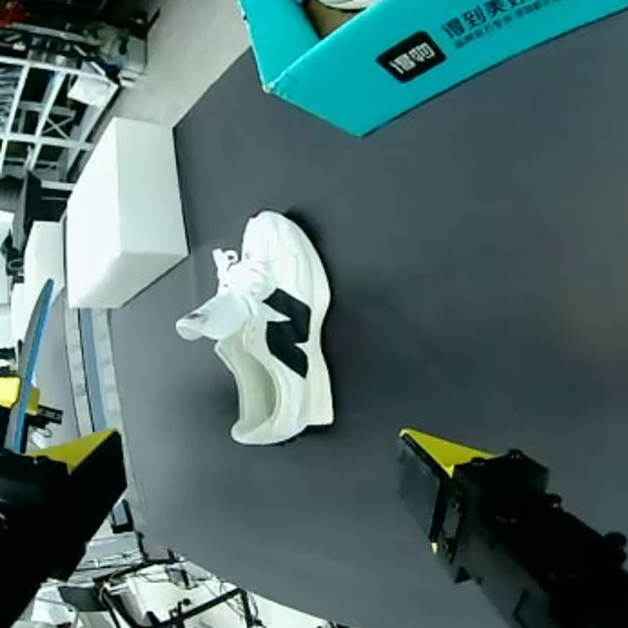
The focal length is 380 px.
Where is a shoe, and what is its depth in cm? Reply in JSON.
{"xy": [264, 314], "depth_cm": 43.3}
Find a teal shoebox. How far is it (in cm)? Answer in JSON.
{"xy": [412, 37], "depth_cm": 25.8}
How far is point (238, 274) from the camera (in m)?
0.457
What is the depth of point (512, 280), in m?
0.300
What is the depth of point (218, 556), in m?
0.658
